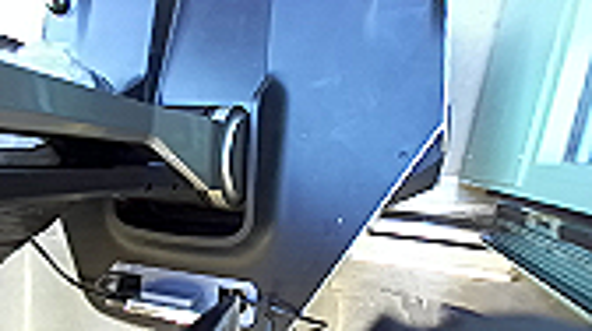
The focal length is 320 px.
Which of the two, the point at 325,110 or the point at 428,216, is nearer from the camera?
the point at 325,110

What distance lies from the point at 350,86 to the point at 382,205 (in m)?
0.157

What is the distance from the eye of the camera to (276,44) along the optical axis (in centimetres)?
44.1

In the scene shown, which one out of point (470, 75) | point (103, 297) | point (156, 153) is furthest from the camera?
point (470, 75)

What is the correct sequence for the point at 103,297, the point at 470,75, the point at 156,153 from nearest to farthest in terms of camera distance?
the point at 156,153 → the point at 103,297 → the point at 470,75

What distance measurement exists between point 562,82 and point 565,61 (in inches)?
0.98

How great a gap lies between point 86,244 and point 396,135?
48.4 centimetres

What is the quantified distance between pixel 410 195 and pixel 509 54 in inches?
12.75

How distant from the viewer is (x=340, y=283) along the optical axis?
2.334ft

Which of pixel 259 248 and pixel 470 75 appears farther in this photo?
pixel 470 75

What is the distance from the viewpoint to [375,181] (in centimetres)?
39.0

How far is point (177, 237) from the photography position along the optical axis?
433mm

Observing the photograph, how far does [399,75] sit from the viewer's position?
0.395m

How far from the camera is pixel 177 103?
498mm

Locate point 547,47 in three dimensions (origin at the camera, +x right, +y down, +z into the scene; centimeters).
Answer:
(32.9, -15.4, 41.5)

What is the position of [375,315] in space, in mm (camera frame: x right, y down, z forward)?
(174, 328, 696)

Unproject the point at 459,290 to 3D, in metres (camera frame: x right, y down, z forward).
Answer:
(0.334, 0.255, 0.648)

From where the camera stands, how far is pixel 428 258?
0.649 m

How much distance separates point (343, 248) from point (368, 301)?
14.95 inches

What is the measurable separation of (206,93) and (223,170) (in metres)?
0.166

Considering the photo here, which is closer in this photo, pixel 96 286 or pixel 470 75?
pixel 96 286

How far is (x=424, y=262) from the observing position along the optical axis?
0.651 metres

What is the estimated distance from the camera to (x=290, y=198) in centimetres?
40.9
